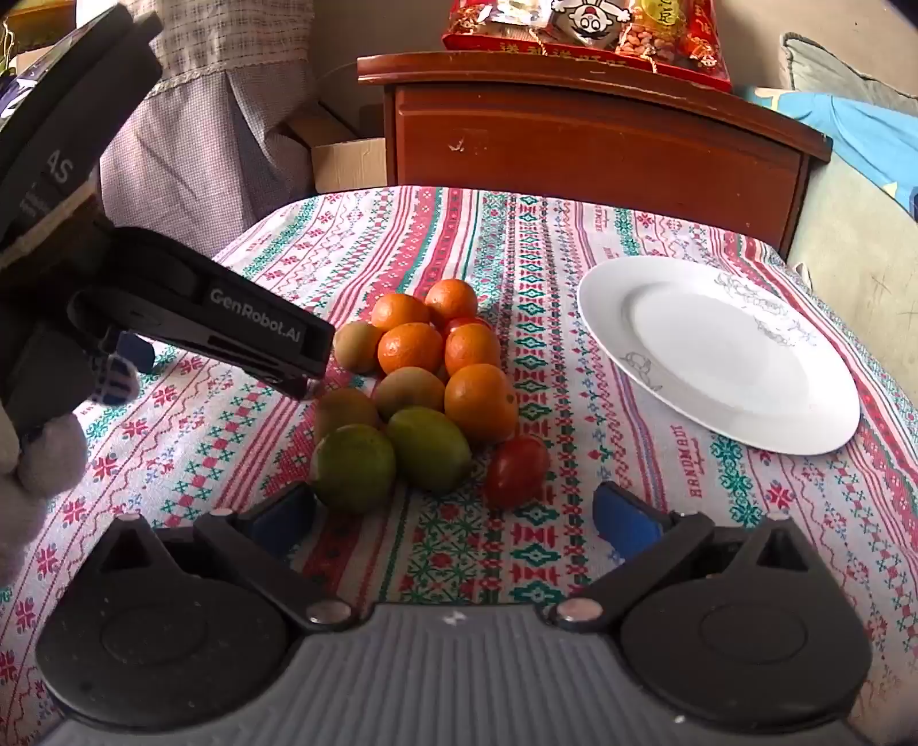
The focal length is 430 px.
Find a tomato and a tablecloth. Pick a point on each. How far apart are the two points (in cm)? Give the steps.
Tomato: pixel (514, 469), depth ~ 14.8 cm
Tablecloth: pixel (575, 517), depth ~ 14.9 cm
Difference across the image ~ 3.0 cm
Depth difference = 14.9 - 14.8 = 0.1 cm
Straight-line distance = sqrt(difference across the image**2 + depth difference**2) = sqrt(3.0**2 + 0.1**2) = 3.0 cm
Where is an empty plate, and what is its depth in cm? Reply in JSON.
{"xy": [716, 349], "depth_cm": 22.5}
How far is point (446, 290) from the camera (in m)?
0.229
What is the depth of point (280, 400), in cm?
19.6
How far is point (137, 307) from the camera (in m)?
0.098
